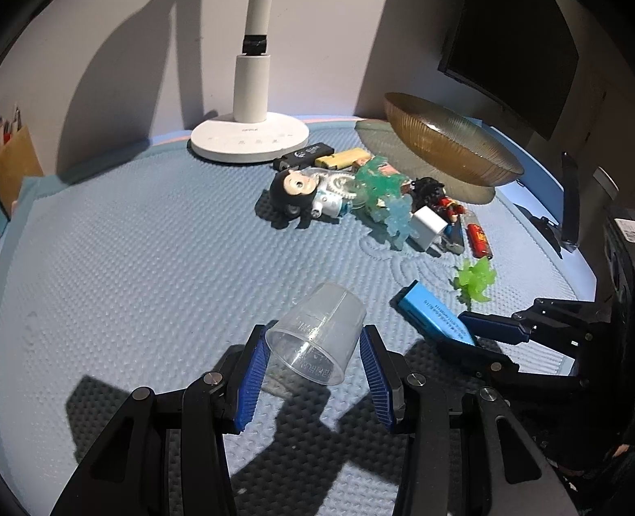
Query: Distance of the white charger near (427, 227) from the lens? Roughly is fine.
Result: Estimated at 20 cm.
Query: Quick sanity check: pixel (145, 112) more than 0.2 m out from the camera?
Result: yep
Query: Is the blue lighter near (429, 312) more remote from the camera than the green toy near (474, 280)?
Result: nope
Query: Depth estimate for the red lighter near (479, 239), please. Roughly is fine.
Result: It's roughly 23 cm from the lens.
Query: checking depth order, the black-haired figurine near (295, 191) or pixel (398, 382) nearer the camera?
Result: Looks like pixel (398, 382).
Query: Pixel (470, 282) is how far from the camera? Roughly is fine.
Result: The depth is 19 cm.
